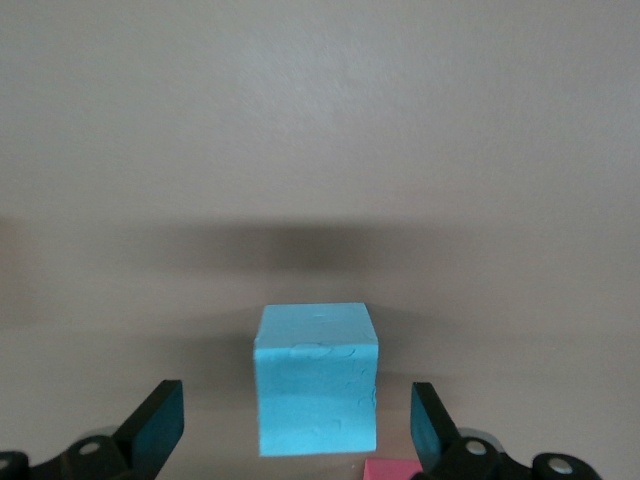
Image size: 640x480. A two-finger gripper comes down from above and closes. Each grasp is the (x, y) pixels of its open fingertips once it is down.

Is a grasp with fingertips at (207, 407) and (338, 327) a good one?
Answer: No

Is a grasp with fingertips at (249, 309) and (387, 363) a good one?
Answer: Yes

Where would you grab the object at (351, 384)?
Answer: [[246, 375], [385, 368]]

